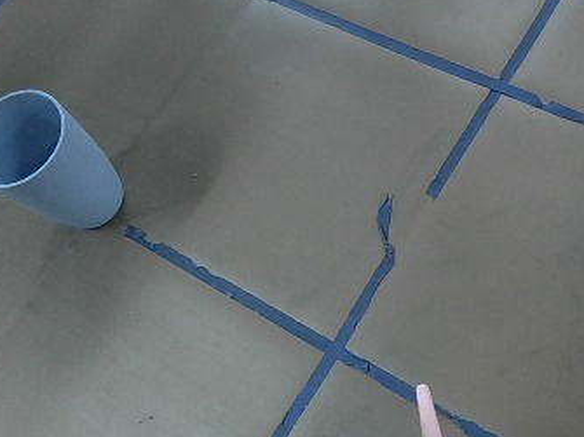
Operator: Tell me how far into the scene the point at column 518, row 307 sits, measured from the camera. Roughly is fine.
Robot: 54 cm
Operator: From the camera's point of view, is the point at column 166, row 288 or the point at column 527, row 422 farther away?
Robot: The point at column 166, row 288
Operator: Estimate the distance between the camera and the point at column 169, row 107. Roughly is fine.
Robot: 72 cm
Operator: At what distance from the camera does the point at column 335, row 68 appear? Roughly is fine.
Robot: 68 cm
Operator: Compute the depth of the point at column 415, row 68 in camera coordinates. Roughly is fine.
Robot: 65 cm
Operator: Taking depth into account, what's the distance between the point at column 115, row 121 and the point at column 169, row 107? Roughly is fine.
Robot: 5 cm
